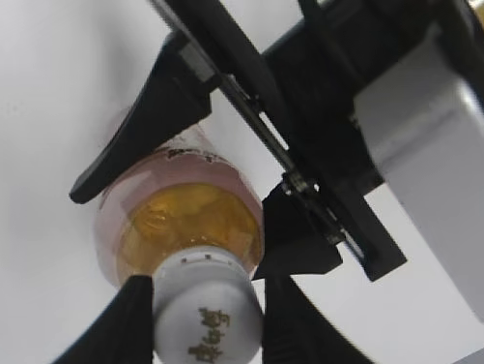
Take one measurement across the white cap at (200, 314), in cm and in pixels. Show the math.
Physical size ≈ 2.5 cm
Endpoints: (155, 314), (261, 314)
Size in the image = 261 − 155 = 106 px
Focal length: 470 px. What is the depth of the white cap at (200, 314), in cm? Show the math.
Distance from the camera = focal length × physical size / size in the image = 470 × 2.5 / 106 = 11.1 cm
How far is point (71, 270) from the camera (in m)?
0.328
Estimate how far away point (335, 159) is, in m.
0.175
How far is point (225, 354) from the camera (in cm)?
11.1
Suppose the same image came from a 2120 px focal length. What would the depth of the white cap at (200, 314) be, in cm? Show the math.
Distance from the camera = focal length × physical size / size in the image = 2120 × 2.5 / 106 = 50.0 cm
